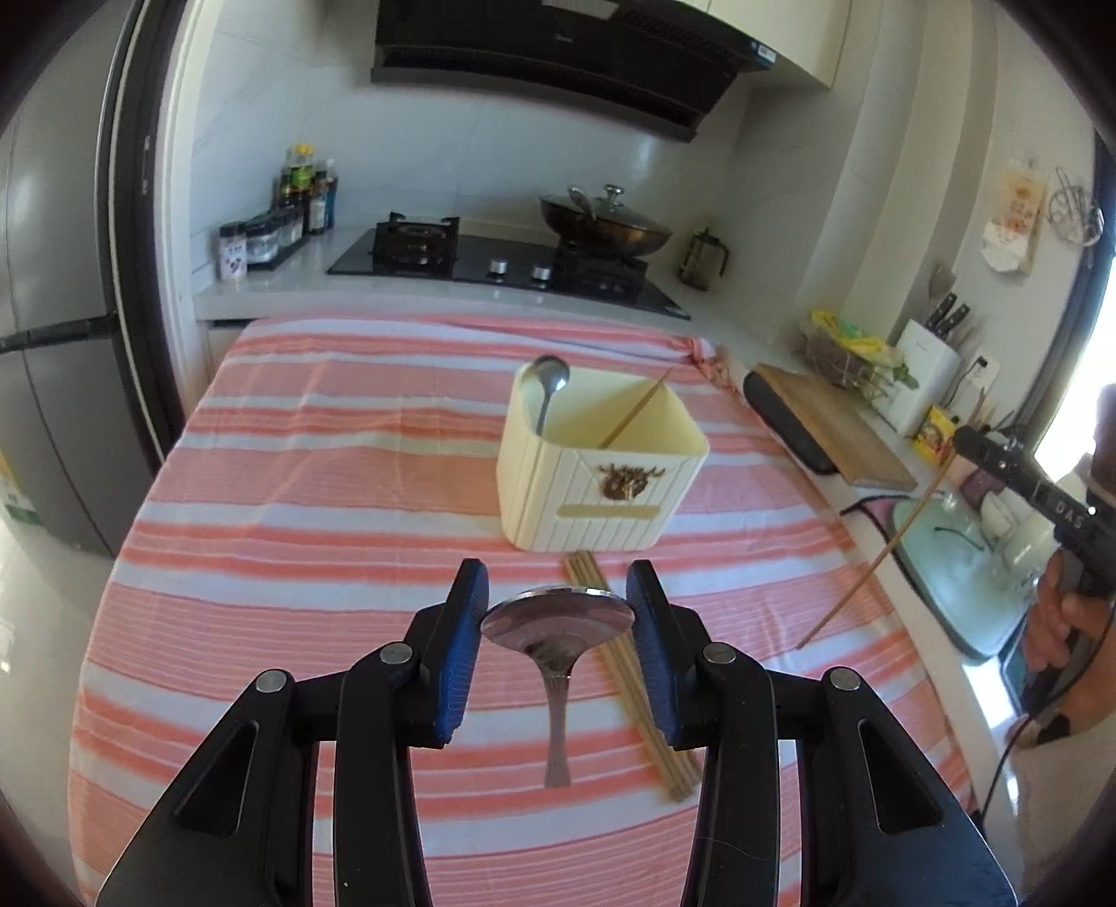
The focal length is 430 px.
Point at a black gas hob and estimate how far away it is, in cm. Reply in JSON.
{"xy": [401, 247], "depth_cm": 78.1}
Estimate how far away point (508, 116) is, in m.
0.88
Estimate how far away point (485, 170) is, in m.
0.98
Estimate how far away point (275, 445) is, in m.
0.40
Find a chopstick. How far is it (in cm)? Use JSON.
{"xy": [680, 773], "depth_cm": 24.5}
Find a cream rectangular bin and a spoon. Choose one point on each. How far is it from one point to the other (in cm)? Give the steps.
Cream rectangular bin: pixel (567, 495), depth ≈ 34.2 cm
Spoon: pixel (552, 628), depth ≈ 11.1 cm
Gap across the image ≈ 2.2 cm
Depth gap = 34.2 - 11.1 = 23.1 cm
Distance = √(gap across the image² + depth gap²) = √(2.2² + 23.1²) = 23.2 cm
